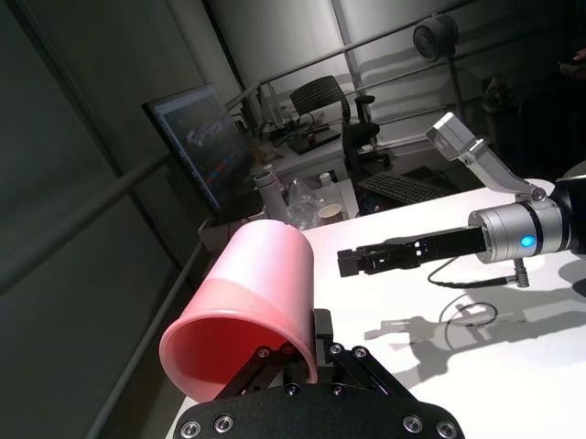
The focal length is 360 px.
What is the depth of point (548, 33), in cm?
287.5
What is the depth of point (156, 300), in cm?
131.9
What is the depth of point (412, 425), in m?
0.094
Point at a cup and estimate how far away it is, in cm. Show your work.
Location: (330, 214)
Edge pixels: (319, 217), (341, 211)
Span in the image = √((341 − 319)² + (217 − 211)²) = 23 px
True span ≈ 6.5 cm
Depth = focal length × true span ÷ span in the image = 360 × 6.5 ÷ 23 = 101.7 cm
